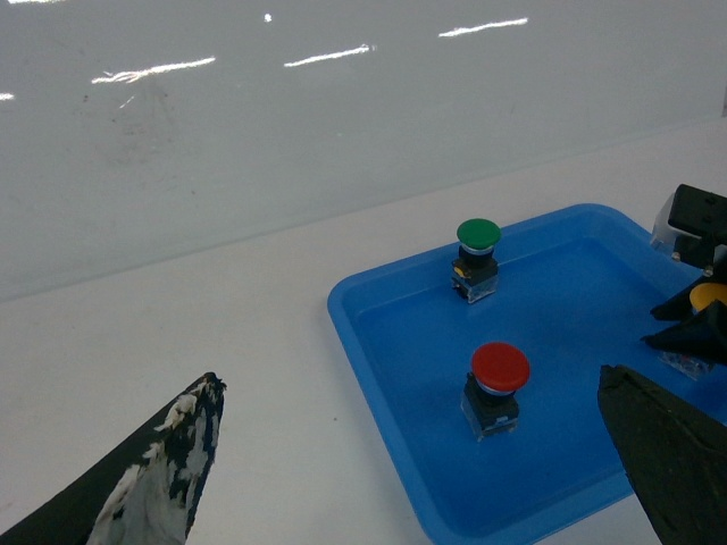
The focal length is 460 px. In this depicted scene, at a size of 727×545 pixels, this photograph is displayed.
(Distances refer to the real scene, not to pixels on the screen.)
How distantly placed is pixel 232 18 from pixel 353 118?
0.535 ft

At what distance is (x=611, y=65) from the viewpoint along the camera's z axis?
0.61m

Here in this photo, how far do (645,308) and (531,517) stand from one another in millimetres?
246

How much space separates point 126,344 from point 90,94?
10.10 inches

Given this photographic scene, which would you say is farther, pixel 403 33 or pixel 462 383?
pixel 403 33

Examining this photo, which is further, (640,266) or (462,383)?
(640,266)

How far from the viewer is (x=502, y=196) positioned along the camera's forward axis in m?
0.57

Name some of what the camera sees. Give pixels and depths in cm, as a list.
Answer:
- yellow button (710, 298): 32.6 cm

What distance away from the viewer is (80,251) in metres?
0.52

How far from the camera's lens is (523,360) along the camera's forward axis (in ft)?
0.98

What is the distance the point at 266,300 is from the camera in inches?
18.43

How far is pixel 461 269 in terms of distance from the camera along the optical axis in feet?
1.37

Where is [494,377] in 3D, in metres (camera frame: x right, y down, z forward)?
(0.077, 0.060, 0.292)

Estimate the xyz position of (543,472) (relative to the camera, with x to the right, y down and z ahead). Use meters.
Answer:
(0.119, 0.133, 0.318)

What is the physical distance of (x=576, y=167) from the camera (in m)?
0.60

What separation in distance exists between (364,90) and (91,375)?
415 mm

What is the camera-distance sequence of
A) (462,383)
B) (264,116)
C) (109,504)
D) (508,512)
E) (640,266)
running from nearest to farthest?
(109,504)
(508,512)
(462,383)
(640,266)
(264,116)

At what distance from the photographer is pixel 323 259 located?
0.51 meters
